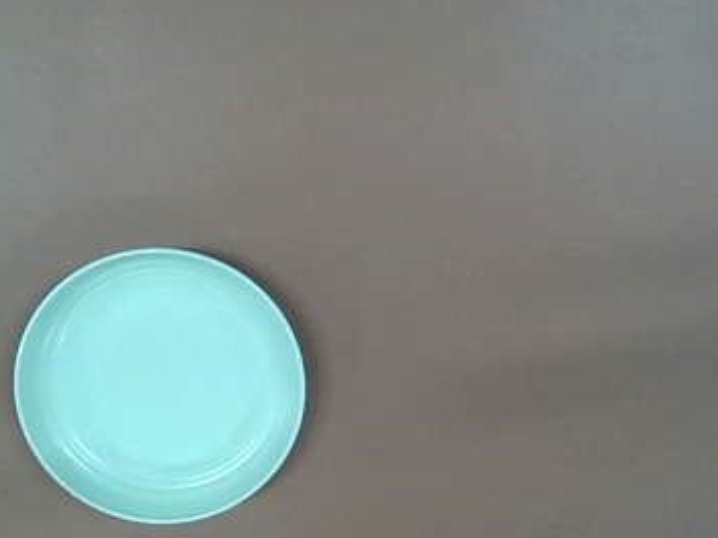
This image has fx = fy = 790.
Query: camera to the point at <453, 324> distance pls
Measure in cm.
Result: 57.5 cm
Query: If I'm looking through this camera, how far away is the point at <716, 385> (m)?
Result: 0.596 m
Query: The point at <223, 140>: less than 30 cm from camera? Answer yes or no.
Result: no
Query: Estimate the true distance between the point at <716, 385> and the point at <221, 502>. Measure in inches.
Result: 14.9 in
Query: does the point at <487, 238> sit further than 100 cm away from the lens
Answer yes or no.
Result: no
